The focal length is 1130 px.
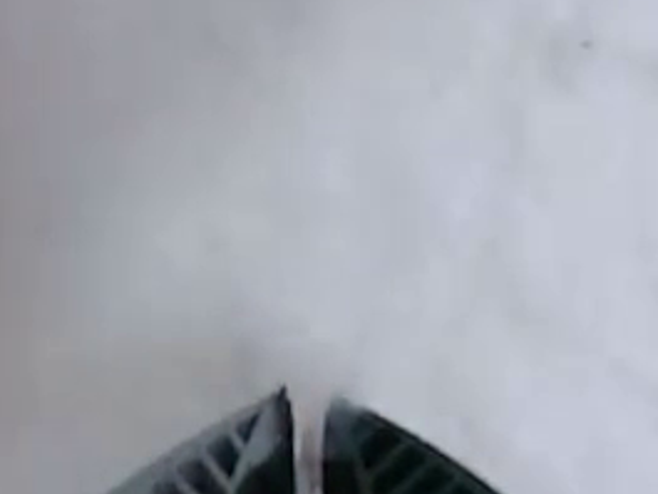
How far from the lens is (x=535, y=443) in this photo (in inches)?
6.25

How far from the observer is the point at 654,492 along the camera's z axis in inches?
6.09

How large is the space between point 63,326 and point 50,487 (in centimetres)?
2.4

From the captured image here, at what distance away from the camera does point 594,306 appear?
16.1cm

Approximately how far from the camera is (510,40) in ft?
0.56

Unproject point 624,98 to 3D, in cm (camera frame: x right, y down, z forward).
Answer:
(4.4, -2.2, 16.7)

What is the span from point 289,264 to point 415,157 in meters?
0.03

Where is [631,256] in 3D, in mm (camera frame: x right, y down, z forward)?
(43, 1, 162)

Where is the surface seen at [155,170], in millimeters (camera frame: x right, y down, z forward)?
(-27, -12, 176)

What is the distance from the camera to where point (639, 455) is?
0.16 m

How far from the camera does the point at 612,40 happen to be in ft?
0.56

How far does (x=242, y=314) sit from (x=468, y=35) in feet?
0.18

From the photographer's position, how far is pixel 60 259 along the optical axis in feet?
0.57

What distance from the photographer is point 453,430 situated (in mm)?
160

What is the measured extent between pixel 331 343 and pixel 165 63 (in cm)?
5.3

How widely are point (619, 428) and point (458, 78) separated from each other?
5.7 centimetres

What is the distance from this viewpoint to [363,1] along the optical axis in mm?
177

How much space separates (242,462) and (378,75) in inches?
3.01
